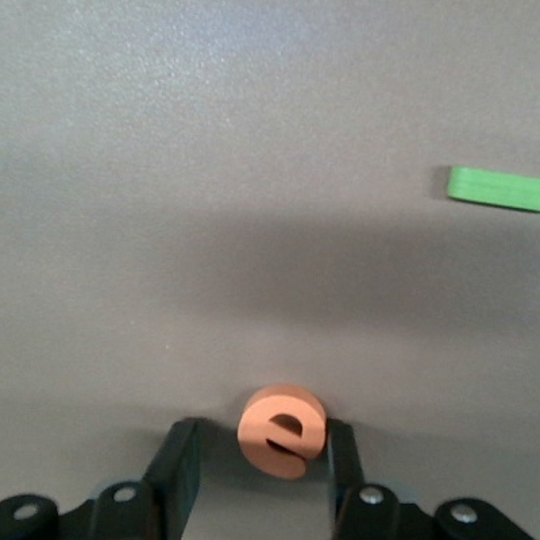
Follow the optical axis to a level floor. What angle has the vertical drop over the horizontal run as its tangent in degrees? 77
